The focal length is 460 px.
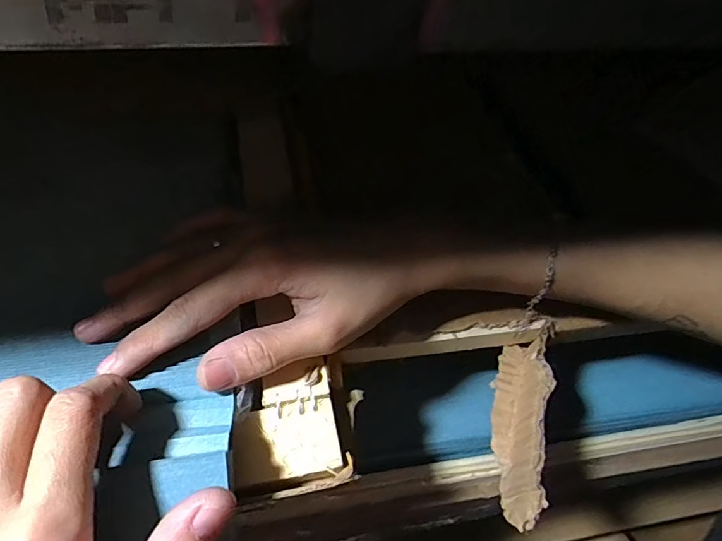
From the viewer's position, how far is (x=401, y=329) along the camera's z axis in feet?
0.859

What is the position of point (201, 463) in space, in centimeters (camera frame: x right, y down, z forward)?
(-5.6, 6.8, 16.0)

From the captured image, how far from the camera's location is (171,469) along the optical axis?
15.9cm

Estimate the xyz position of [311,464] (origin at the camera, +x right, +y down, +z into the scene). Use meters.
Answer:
(-0.021, 0.081, 0.192)

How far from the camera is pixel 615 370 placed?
0.344 metres

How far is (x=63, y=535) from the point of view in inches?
4.89

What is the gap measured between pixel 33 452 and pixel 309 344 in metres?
0.100

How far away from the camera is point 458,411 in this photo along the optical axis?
0.317 m

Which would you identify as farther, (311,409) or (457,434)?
(457,434)

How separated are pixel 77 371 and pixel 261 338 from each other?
3.12 inches

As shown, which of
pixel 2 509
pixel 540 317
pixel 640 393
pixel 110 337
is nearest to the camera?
pixel 2 509

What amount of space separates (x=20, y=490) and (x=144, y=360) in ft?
0.200

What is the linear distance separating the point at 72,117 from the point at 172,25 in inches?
7.87

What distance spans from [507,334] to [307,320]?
132 millimetres

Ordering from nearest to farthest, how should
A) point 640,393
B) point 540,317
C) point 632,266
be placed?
point 632,266 < point 540,317 < point 640,393

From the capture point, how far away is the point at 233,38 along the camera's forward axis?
0.133 metres

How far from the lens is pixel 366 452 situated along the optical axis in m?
0.295

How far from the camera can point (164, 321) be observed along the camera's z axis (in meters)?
0.188

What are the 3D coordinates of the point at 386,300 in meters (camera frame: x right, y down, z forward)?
(0.011, 0.014, 0.210)

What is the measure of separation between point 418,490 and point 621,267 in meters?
0.180

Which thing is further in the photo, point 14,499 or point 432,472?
point 432,472

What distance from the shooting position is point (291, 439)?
0.647 ft

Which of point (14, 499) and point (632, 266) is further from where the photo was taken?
point (632, 266)
